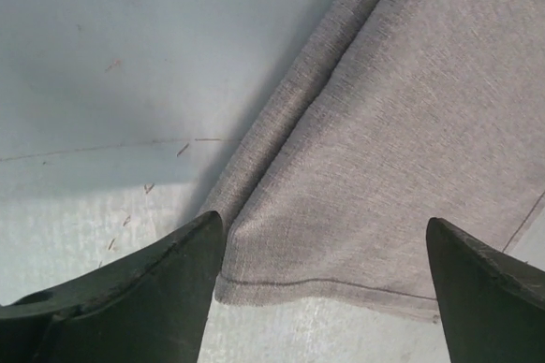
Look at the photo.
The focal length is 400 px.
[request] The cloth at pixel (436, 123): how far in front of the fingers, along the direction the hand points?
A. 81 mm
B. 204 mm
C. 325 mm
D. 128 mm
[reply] A.
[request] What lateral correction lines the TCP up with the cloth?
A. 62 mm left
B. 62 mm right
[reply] B.
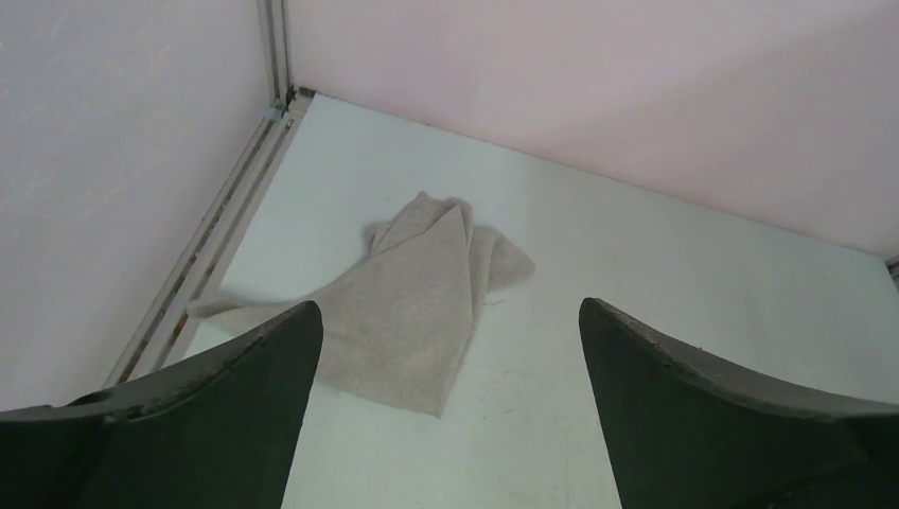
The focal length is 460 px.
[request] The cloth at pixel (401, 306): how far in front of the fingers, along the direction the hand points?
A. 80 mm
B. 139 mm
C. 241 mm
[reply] C.
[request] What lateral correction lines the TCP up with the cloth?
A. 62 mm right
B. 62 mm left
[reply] B.
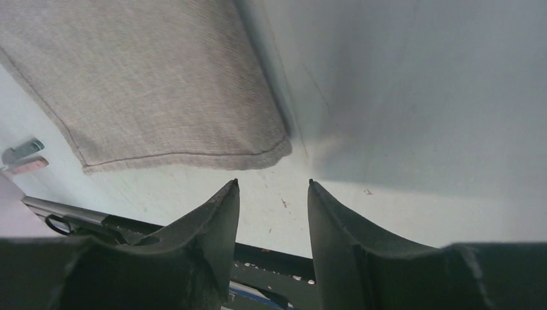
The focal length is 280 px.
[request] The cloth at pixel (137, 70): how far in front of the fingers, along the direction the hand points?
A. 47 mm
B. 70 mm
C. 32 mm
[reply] B.
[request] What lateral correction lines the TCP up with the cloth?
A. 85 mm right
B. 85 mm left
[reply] B.
